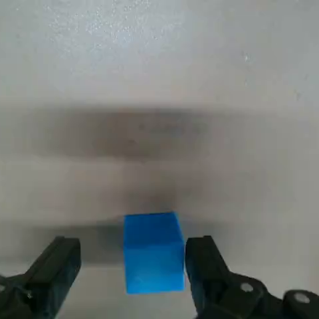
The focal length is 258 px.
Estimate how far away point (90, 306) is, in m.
0.197
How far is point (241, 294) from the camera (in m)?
0.092
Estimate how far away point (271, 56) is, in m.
0.147
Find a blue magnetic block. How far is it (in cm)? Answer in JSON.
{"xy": [153, 252], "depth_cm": 14.2}
